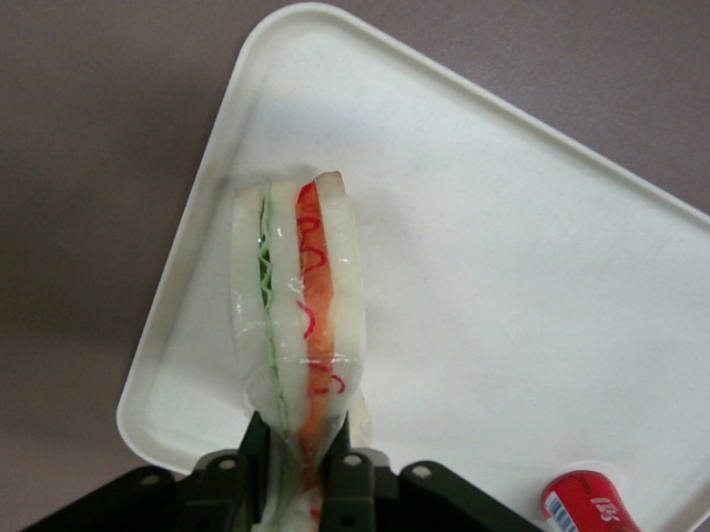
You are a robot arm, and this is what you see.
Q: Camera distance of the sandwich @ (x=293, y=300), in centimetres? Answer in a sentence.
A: The depth of the sandwich @ (x=293, y=300) is 13.5 centimetres.
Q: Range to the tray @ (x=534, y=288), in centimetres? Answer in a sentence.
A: The range from the camera to the tray @ (x=534, y=288) is 23.4 centimetres.
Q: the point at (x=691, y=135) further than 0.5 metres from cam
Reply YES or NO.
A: NO
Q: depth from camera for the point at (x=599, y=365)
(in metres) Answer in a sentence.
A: Looking through the camera, the point at (x=599, y=365) is about 0.253 metres away.
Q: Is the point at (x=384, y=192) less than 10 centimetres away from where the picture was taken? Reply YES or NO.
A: NO
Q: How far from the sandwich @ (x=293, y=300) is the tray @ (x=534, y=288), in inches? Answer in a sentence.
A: The straight-line distance between the tray @ (x=534, y=288) and the sandwich @ (x=293, y=300) is 6.0 inches.
